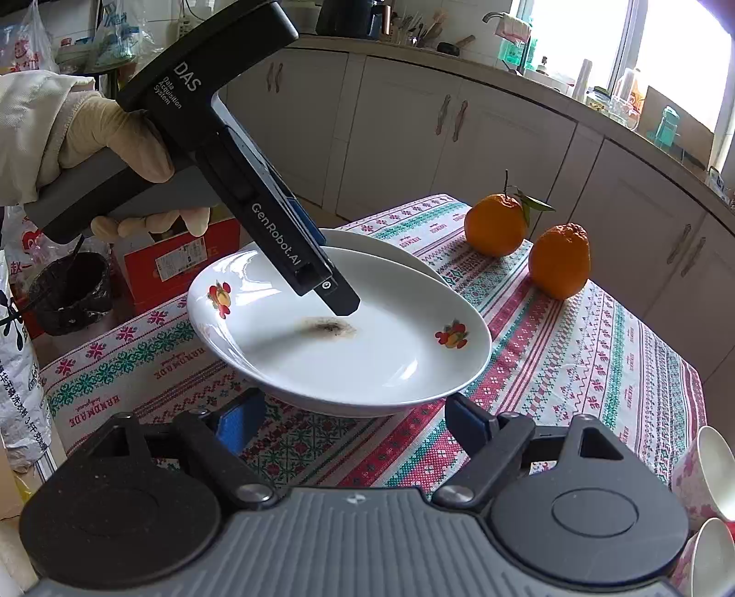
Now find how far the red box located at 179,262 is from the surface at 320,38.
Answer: 39.7 inches
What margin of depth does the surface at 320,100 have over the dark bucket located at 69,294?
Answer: 18.1 inches
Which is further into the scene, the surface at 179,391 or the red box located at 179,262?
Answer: The red box located at 179,262
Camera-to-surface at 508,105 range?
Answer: 30.9 inches
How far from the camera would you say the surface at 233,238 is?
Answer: 30.9 inches
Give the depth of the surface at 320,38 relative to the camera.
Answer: 38.7 inches
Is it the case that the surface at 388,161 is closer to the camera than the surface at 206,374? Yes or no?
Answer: No
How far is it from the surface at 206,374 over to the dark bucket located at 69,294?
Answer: 33.2 inches
